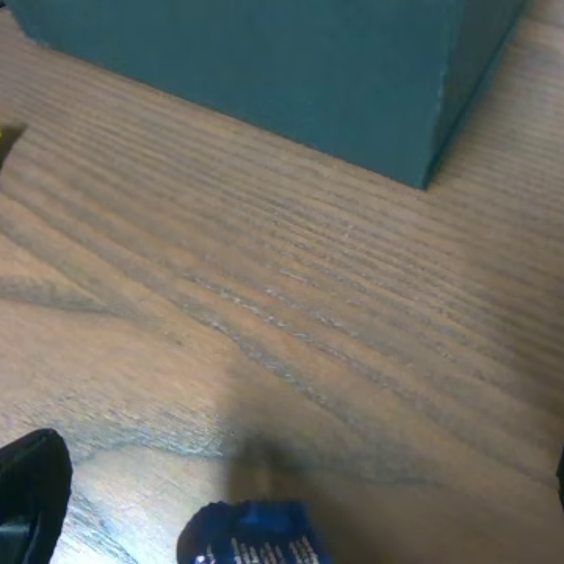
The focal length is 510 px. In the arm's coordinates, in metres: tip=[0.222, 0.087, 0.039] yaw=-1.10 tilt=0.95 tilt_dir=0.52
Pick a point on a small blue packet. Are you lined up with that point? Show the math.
Small blue packet: pixel (249, 531)
Where the gripper would land, going straight down: (322, 498)
Error right in the image ≈ -0.016 m
Error up in the image ≈ -0.010 m
Image right, in the arm's axes = (cos(yaw), sin(yaw)) = (cos(-1.10), sin(-1.10)) = (0.454, -0.891)
Image up, in the arm's axes = (-sin(yaw), cos(yaw)) = (0.891, 0.454)
Move = error right × image right + error up × image up = -0.016 × (0.454, -0.891) + (-0.010) × (0.891, 0.454) = (-0.016, 0.010) m
New position = tip + move = (0.222, 0.087) + (-0.016, 0.010) = (0.206, 0.097) m
Length of the move = √((-0.016)² + 0.010²) = 0.019 m
Lined up (within 0.02 m)? 0.019 < 0.02, so yes
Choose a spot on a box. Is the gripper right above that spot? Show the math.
Box: pixel (354, 75)
Where the gripper would land, going straight down: (322, 498)
Error right in the image ≈ 0.012 m
Error up in the image ≈ 0.114 m
Image right, in the arm's axes = (cos(yaw), sin(yaw)) = (cos(-1.10), sin(-1.10)) = (0.454, -0.891)
Image up, in the arm's axes = (-sin(yaw), cos(yaw)) = (0.891, 0.454)
Move = error right × image right + error up × image up = 0.012 × (0.454, -0.891) + 0.114 × (0.891, 0.454) = (0.107, 0.041) m
New position = tip + move = (0.222, 0.087) + (0.107, 0.041) = (0.329, 0.128) m
Length of the move = √(0.107² + 0.041²) = 0.115 m
Lined up (within 0.02 m)? 0.115 ≥ 0.02, so no
